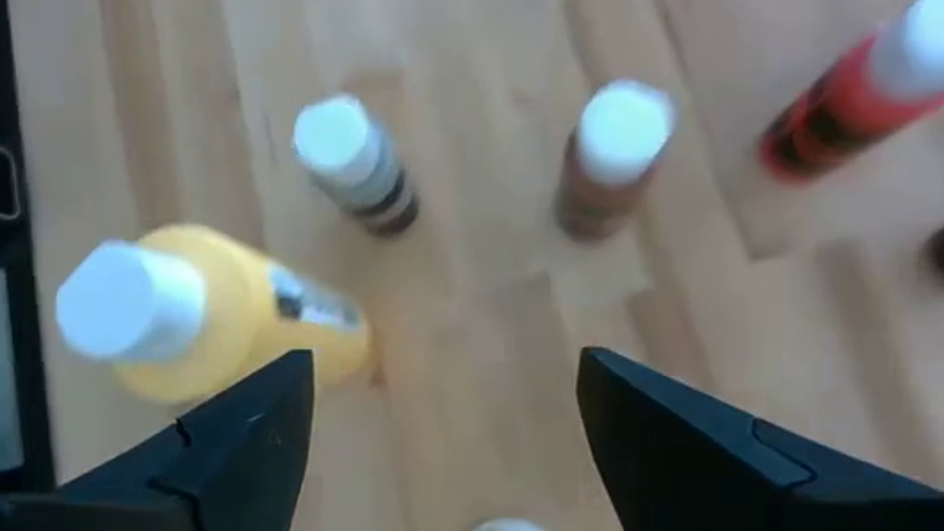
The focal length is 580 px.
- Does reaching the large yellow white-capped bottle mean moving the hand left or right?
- Left.
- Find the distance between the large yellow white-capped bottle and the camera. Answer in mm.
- Approx. 142 mm.
